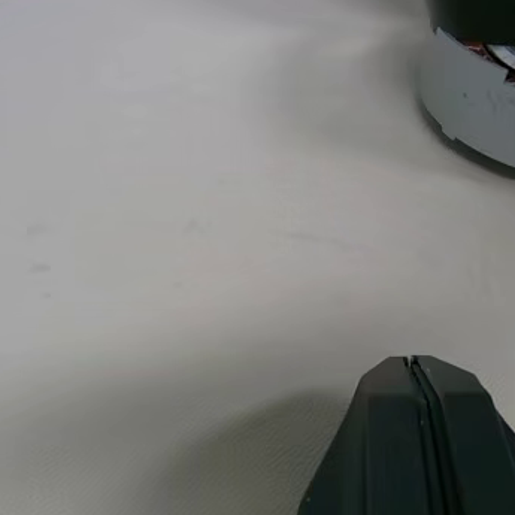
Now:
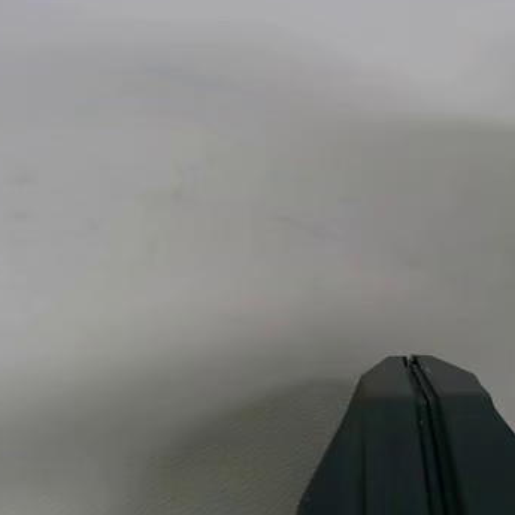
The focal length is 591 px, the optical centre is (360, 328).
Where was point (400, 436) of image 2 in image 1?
on the gripper
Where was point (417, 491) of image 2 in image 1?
on the gripper
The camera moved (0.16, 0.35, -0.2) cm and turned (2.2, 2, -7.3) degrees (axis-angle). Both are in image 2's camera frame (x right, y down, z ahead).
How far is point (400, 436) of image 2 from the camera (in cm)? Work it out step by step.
In image 1: it moves with the camera, so can't triangulate
Estimated depth ≈ 7.0 cm
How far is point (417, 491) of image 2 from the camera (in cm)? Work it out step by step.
In image 1: it moves with the camera, so can't triangulate
Estimated depth ≈ 6.3 cm
